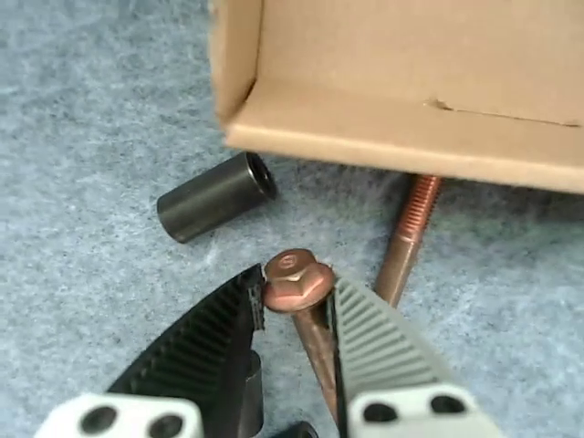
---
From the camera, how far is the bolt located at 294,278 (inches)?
4.4 inches
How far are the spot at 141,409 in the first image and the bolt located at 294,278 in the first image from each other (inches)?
1.9 inches
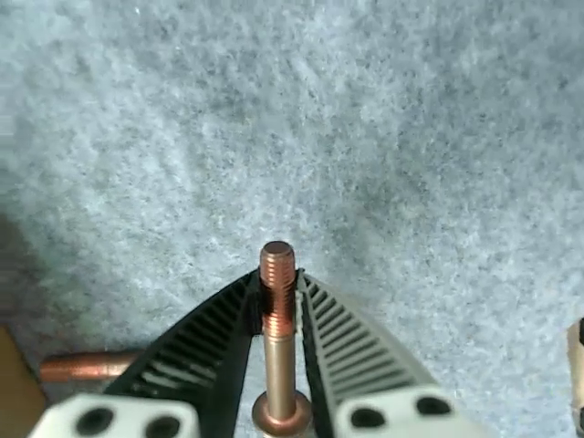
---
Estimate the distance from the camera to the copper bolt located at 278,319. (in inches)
4.7 inches
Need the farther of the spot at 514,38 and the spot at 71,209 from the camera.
The spot at 71,209
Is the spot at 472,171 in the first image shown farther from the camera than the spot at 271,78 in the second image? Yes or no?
No
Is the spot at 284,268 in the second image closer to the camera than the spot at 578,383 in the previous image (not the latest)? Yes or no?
Yes
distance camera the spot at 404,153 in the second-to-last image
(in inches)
3.1 inches
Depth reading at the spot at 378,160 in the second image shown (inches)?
5.2 inches
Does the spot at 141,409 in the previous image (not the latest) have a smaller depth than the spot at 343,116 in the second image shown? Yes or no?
Yes
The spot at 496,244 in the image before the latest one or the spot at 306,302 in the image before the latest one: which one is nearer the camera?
The spot at 306,302 in the image before the latest one
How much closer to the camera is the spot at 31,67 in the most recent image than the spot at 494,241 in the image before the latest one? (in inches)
1.0 inches
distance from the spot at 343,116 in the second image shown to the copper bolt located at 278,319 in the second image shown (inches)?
2.5 inches
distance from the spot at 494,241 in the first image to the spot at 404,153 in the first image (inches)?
3.3 inches
